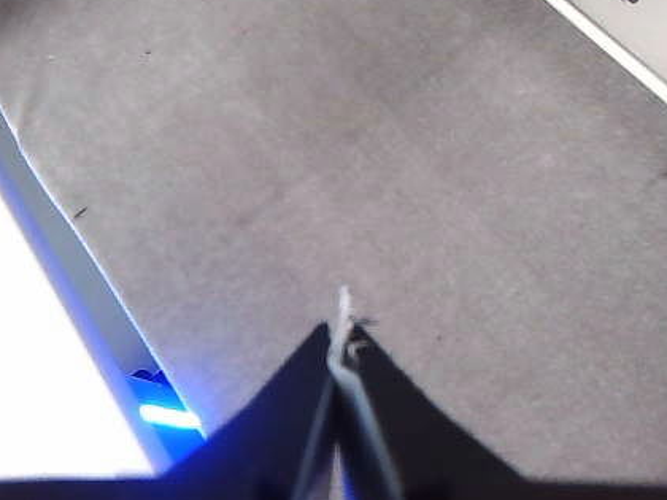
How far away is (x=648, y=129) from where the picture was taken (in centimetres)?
33.6

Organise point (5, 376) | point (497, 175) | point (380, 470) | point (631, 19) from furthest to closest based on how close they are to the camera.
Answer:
point (5, 376) > point (497, 175) > point (631, 19) > point (380, 470)

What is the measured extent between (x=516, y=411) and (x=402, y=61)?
0.19 m

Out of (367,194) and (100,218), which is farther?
(100,218)

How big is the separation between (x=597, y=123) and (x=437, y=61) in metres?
0.09

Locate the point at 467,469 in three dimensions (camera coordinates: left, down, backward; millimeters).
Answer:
(-15, 25, -84)

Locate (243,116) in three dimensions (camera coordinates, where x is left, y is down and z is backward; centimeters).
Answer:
(5.0, -7.5, -39.5)

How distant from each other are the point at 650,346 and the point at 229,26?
280mm

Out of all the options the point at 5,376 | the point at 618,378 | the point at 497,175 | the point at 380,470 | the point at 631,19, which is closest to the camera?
the point at 380,470

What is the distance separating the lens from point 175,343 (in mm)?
378

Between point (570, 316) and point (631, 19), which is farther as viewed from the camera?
point (570, 316)

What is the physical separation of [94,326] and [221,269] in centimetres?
8.4

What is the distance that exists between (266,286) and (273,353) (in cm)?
3.4

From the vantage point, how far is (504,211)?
13.65 inches

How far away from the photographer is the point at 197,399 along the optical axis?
14.52 inches

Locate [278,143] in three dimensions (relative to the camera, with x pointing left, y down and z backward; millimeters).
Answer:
(30, -58, -386)

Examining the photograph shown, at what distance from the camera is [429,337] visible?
34.5 centimetres

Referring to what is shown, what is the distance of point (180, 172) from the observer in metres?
0.40

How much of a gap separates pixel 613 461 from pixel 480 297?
0.291ft

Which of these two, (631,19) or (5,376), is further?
(5,376)

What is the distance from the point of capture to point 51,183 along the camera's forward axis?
0.42 m

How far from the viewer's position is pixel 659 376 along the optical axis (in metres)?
0.32

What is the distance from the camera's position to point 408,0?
15.07 inches
